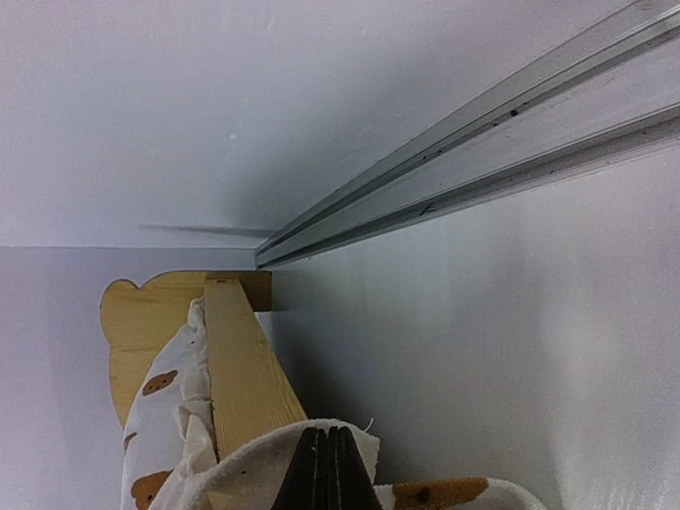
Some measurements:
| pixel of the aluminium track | [478, 128] |
